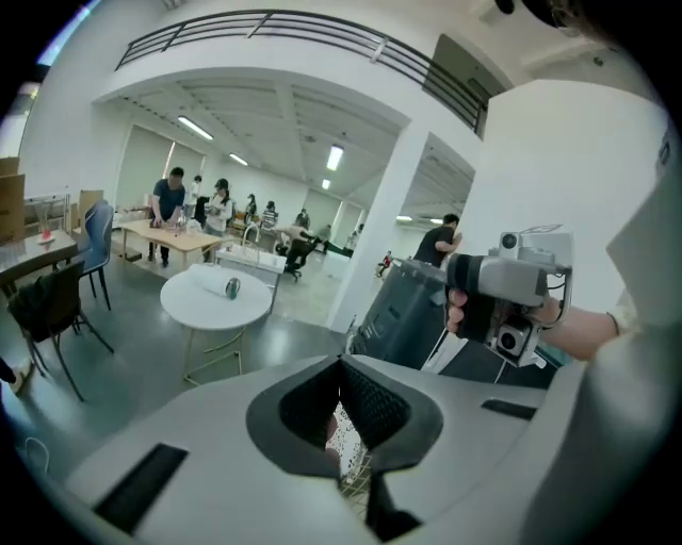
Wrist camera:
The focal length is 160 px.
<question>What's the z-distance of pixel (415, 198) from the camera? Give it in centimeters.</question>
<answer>Roughly 384.3 cm from the viewpoint.</answer>
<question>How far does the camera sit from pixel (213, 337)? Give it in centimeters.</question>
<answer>Approximately 109.2 cm.</answer>
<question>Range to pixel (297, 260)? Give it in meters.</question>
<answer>Approximately 3.522 m.</answer>
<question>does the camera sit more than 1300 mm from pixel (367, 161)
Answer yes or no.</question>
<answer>Yes.</answer>
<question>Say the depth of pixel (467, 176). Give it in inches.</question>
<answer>Roughly 63.8 in.</answer>
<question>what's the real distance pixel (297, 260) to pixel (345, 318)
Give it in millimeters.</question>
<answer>It's about 2146 mm.</answer>
